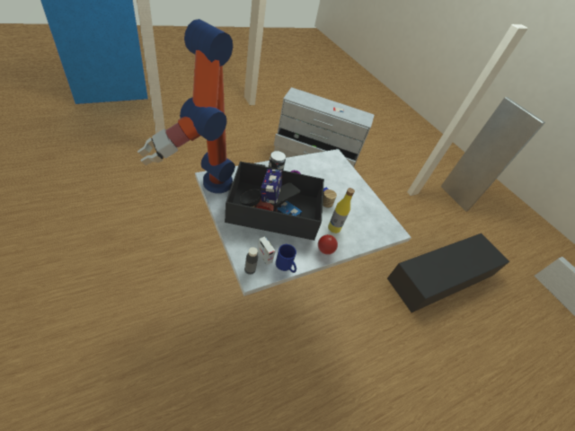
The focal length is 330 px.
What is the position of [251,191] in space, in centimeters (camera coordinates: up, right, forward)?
(10.0, -15.3, 137.8)

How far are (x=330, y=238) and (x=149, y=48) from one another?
196.9cm

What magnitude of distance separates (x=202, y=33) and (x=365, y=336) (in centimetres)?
189.5

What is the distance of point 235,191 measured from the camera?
146.2 centimetres

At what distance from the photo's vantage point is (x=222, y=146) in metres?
1.29

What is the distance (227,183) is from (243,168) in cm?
9.6

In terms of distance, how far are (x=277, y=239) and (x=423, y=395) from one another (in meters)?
1.41

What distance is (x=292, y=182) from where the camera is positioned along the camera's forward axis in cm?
148.4

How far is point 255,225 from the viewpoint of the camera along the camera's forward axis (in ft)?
4.39

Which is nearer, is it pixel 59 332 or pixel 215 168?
pixel 215 168

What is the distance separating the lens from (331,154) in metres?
1.78

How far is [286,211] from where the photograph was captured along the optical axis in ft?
4.61

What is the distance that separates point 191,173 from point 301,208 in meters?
1.63

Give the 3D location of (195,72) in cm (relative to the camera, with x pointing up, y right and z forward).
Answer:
(43.4, -27.9, 99.1)

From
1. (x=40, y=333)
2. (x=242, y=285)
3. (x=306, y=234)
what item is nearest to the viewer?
(x=242, y=285)

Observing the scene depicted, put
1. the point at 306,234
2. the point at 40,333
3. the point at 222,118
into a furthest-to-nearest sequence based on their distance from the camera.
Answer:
the point at 40,333 > the point at 306,234 > the point at 222,118

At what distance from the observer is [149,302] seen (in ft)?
6.59

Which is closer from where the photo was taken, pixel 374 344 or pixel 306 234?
pixel 306 234

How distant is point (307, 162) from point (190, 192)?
1.31m

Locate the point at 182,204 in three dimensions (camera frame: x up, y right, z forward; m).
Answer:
(0.088, -0.820, 2.564)

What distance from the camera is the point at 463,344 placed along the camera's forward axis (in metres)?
2.19

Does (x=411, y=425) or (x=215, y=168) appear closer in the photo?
(x=215, y=168)

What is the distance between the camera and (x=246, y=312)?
207.4 cm
